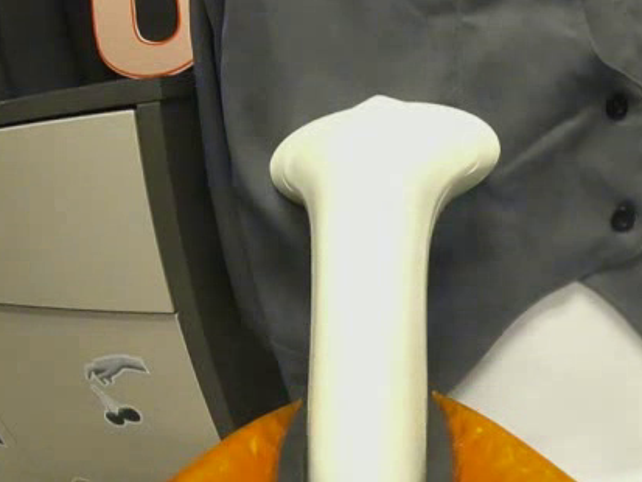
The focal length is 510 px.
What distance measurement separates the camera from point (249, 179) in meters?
0.32

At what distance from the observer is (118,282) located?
366 millimetres

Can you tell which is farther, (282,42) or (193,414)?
(193,414)

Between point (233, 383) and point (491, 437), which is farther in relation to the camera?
point (233, 383)

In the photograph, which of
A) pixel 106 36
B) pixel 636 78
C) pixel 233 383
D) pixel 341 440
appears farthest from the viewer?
pixel 106 36

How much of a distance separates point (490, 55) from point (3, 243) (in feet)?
1.33

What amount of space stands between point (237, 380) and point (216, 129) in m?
0.24

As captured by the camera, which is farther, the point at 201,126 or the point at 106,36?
the point at 106,36

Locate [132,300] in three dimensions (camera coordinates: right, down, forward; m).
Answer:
(-0.144, 0.055, 0.371)

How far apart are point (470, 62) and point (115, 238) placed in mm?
280

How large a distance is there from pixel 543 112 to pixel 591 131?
0.04 meters

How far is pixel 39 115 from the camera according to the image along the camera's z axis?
1.052 ft

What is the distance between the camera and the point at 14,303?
1.301 feet

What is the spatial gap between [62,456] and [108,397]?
18.9 cm

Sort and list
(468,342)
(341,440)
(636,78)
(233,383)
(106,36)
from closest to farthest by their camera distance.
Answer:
(341,440) < (636,78) < (468,342) < (233,383) < (106,36)

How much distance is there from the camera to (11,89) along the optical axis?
1.14m

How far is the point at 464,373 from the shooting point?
344mm

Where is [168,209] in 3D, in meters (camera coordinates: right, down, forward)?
(-0.104, -0.023, 0.337)

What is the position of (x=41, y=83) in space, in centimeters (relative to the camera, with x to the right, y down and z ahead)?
(-74.8, -45.0, 113.7)

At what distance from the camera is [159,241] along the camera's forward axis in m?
0.35

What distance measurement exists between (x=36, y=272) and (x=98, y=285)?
64mm

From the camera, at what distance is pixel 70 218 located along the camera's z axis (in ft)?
1.14

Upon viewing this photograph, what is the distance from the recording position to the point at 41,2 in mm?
1042
